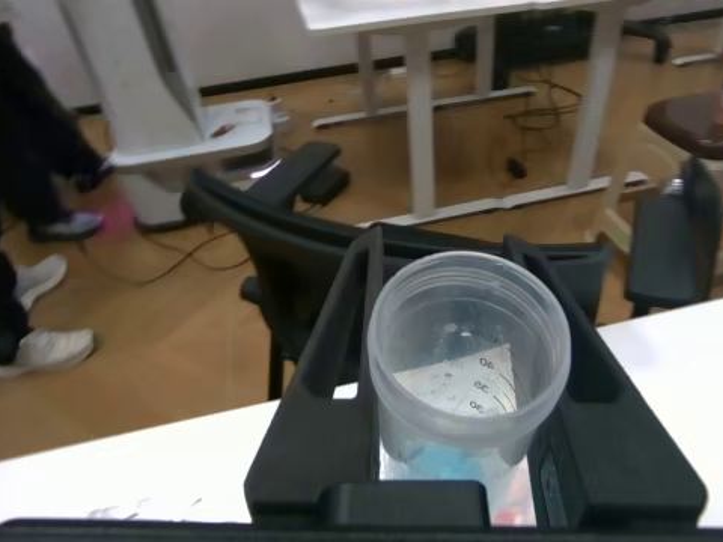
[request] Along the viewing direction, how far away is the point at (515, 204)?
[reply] approx. 1.74 m
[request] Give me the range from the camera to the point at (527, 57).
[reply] approx. 2.72 m
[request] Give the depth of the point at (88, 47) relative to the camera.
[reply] approx. 1.49 m
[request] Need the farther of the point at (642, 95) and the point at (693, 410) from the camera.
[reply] the point at (642, 95)
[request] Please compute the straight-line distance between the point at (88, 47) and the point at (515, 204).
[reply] approx. 1.45 m
